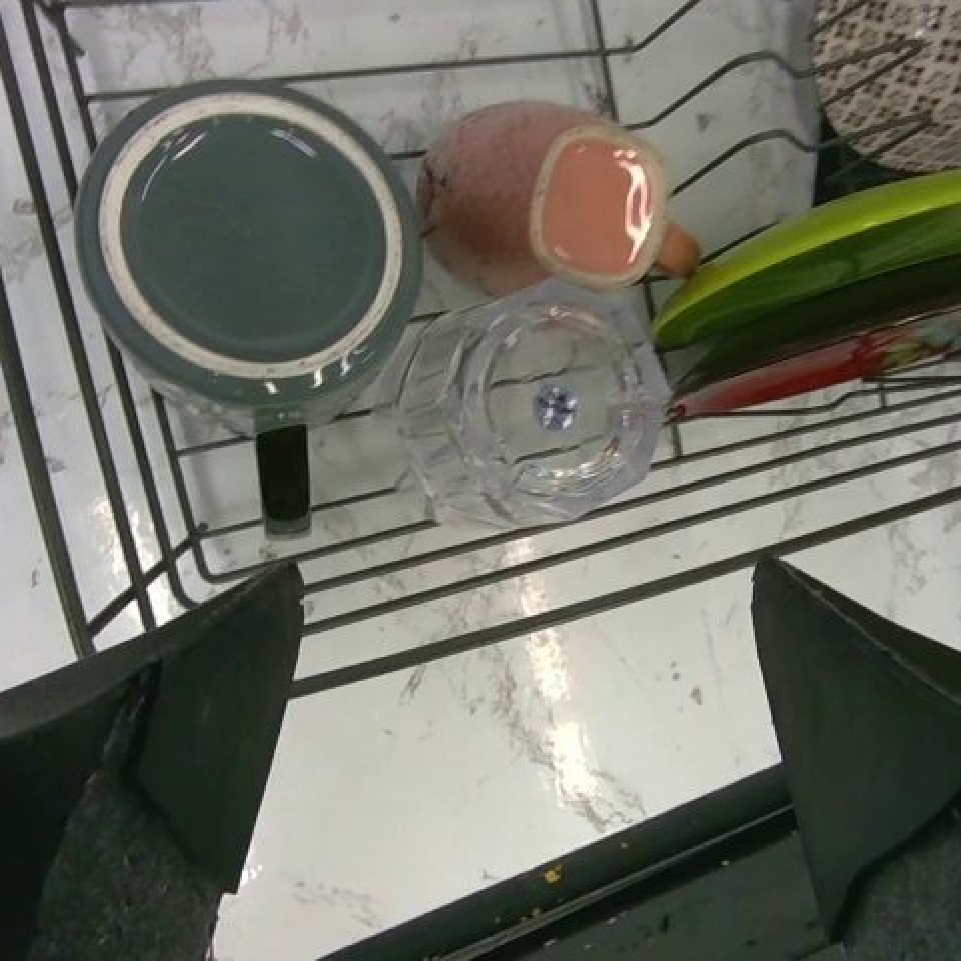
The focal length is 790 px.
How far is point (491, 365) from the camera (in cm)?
21.3
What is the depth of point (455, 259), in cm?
26.0
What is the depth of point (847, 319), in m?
0.231
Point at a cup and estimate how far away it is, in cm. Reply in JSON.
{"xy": [253, 231], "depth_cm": 19.2}
